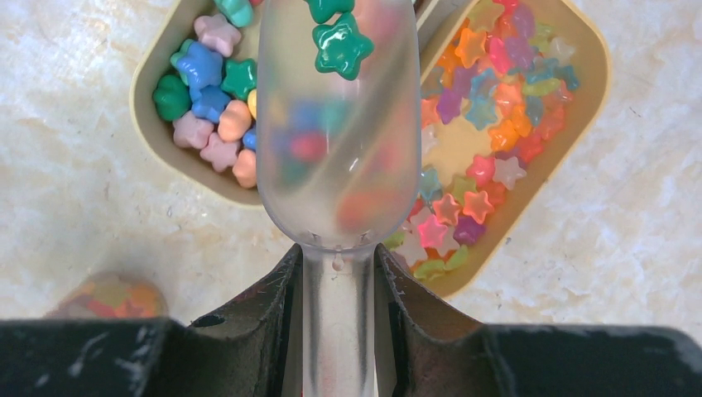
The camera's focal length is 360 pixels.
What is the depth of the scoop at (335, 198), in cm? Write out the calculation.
Real size ≈ 5.8 cm
Opposite edges: (262, 198), (415, 198)
Size in the image = 415 - 262 = 153 px
Depth = focal length × real size / size in the image = 360 × 5.8 / 153 = 13.6 cm
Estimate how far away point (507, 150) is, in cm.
23.9
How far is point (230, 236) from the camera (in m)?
0.242
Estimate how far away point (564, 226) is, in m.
0.274
